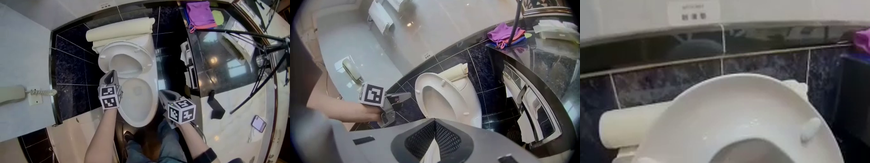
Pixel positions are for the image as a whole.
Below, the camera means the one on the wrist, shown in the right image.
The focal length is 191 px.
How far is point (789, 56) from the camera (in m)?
0.465
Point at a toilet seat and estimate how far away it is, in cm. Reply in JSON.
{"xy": [711, 111], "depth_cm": 21.8}
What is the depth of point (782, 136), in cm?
23.1
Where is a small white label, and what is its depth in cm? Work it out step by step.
Position in the image: (692, 12)
Opposite edges: (667, 14), (719, 11)
Apparent span = √((719 − 667)² + (14 − 11)²) = 52 px
True span ≈ 10.2 cm
Distance = focal length × true span ÷ apparent span = 191 × 10.2 ÷ 52 = 37.5 cm
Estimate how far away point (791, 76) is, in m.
0.489
